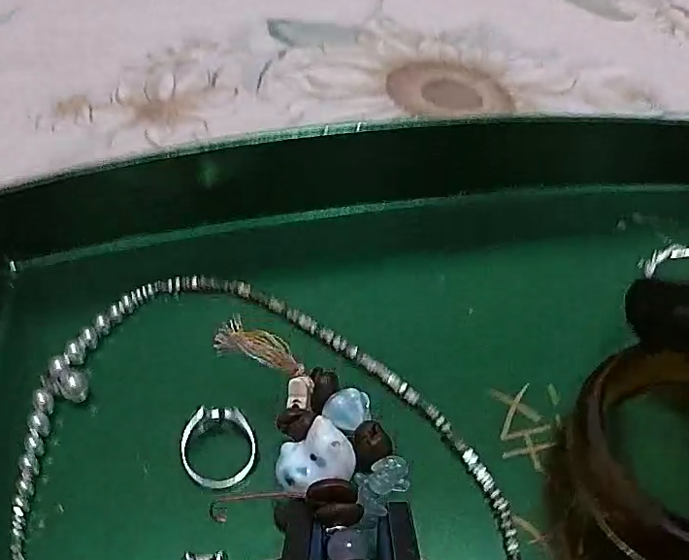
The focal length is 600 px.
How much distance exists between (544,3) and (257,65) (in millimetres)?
202

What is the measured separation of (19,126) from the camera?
232 millimetres

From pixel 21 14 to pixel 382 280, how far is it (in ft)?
1.093

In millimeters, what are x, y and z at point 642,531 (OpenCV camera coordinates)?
(63, 51, 106)

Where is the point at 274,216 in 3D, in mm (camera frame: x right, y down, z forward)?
(-22, -20, 191)

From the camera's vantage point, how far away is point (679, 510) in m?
0.128

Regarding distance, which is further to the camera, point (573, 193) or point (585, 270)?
point (573, 193)

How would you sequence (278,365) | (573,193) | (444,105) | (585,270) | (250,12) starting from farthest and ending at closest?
(250,12), (444,105), (573,193), (585,270), (278,365)

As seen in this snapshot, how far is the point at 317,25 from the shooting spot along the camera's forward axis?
0.952ft

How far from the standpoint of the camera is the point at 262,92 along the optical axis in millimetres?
236

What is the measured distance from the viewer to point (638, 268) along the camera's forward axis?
0.183 m

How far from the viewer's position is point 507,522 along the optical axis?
126 mm

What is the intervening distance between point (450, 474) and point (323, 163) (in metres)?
0.100

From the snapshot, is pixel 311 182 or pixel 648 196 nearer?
pixel 311 182

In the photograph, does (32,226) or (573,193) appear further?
(573,193)

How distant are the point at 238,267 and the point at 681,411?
137 mm

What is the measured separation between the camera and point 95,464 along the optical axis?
5.29 inches

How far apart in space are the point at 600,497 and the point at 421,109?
160mm

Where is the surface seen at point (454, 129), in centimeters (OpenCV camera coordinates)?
(3.4, -4.8, 18.3)

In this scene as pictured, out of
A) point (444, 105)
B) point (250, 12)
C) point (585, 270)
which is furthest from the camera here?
point (250, 12)

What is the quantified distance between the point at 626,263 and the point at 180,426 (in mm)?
148

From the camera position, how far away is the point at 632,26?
334mm

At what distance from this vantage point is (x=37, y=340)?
15.9 centimetres
